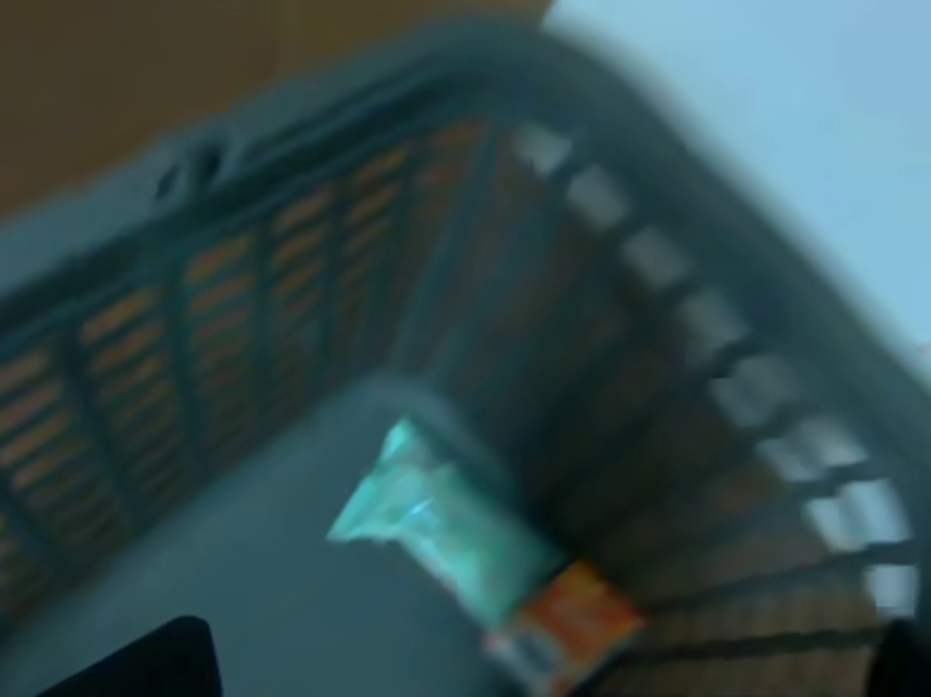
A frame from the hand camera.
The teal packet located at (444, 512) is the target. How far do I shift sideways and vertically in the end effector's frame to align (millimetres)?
left by 52 mm, then down by 174 mm
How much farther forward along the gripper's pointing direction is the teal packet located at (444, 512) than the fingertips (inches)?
roughly 11.0 in
